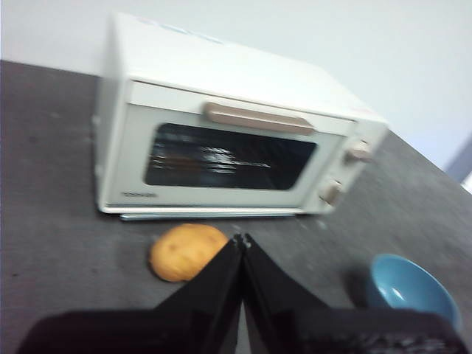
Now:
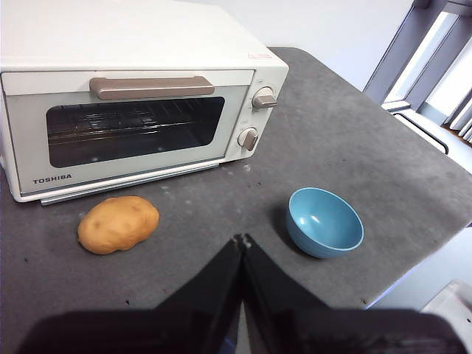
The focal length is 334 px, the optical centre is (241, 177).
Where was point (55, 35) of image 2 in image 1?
[177, 61]
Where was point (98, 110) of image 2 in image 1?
[197, 137]
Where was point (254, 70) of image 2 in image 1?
[353, 121]
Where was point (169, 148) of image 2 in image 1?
[249, 187]
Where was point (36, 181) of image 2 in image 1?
[125, 194]
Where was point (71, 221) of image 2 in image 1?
[144, 241]
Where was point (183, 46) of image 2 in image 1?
[287, 89]
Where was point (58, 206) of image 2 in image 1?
[136, 224]
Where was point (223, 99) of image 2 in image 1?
[315, 146]
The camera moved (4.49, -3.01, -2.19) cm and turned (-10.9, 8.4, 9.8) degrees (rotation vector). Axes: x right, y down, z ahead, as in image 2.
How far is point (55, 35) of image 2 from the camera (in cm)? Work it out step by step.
Match in image 1: (177, 61)
Lens distortion: small
Without the rotation = (177, 61) rotated by (10.9, -8.4, -9.8) degrees = (88, -4)
Shift in y = -4 - 35 = -39 px
Pixels from centre = -4 - 177 = -181 px
Depth = (focal length * move down - pixels from centre * move ahead) / shift = (334 * (-3.01) - (-181) * (-2.19)) / (-39) = (-1005.34 - 396.39) / (-39) = -1401.73 / (-39) = 35.9 cm
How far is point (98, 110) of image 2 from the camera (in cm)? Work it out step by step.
Match in image 1: (197, 137)
Lens distortion: small
Without the rotation = (197, 137) rotated by (10.9, -8.4, -9.8) degrees = (131, 81)
Shift in x = 131 - 98 = 33 px
Pixels from centre = 131 - 241 = -110 px
Depth = (focal length * move right - pixels from centre * move ahead) / shift = (334 * 4.49 - (-110) * (-2.19)) / 33 = (1499.66 - 240.9) / 33 = 1258.76 / 33 = 38.1 cm
